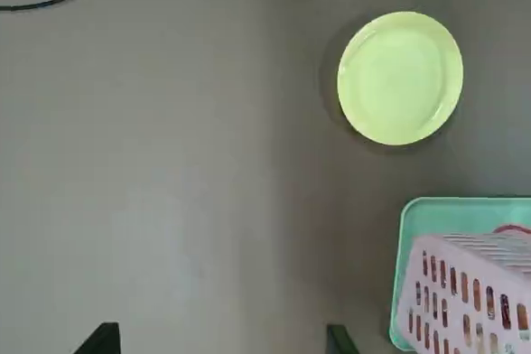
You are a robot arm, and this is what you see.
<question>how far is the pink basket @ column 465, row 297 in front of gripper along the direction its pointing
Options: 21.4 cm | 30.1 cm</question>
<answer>21.4 cm</answer>
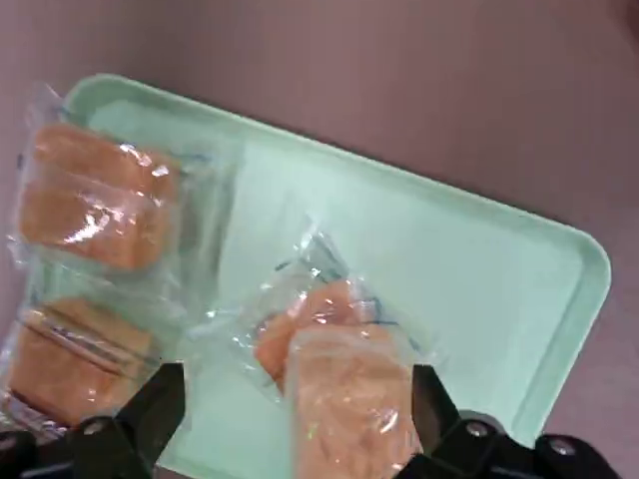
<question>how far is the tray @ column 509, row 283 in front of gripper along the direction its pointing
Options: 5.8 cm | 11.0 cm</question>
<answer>11.0 cm</answer>
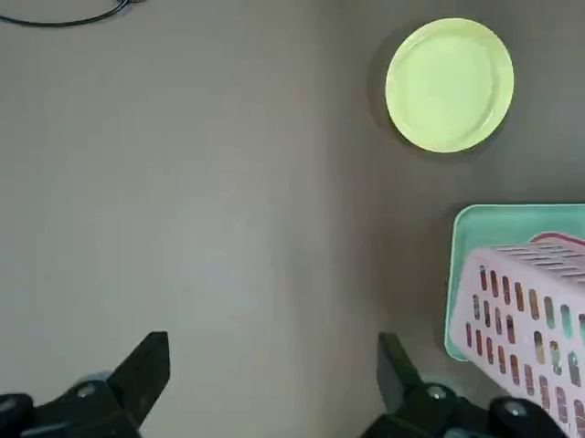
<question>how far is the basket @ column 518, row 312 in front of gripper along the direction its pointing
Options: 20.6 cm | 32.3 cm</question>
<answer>20.6 cm</answer>
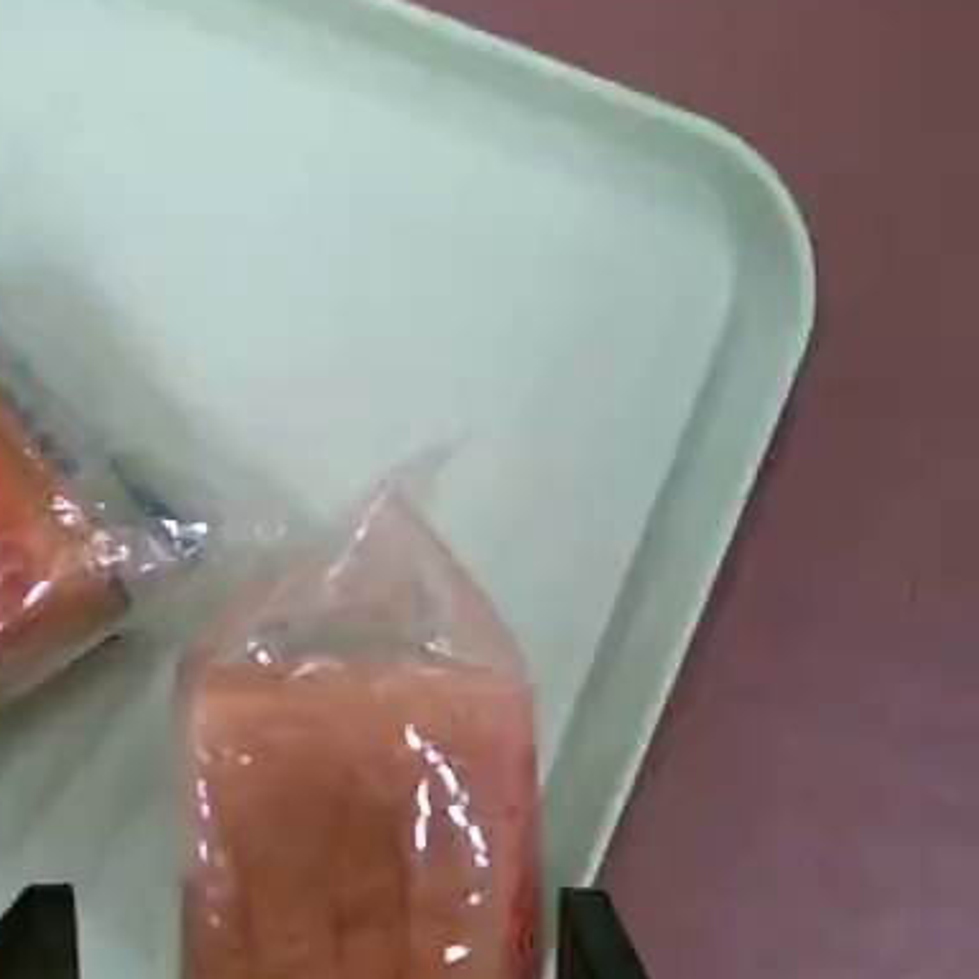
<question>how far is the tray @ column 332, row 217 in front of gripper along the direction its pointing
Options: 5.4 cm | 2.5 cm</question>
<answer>5.4 cm</answer>
